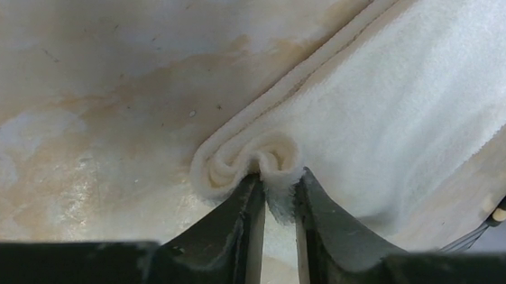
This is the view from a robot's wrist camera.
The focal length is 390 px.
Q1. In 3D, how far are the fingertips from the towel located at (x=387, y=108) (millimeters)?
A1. 59

